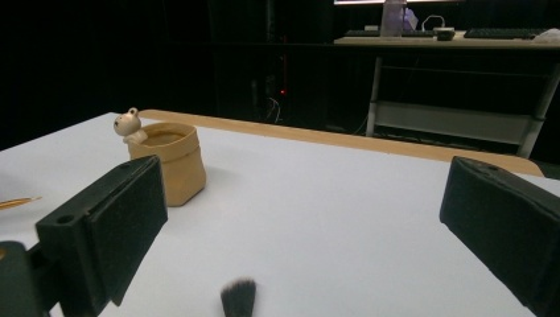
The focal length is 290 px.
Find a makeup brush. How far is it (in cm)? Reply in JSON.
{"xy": [239, 291], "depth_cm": 21.7}
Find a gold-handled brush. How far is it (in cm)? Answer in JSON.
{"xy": [16, 201], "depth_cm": 32.2}
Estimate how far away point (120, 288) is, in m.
0.067
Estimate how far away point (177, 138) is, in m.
0.353
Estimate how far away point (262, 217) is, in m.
0.303
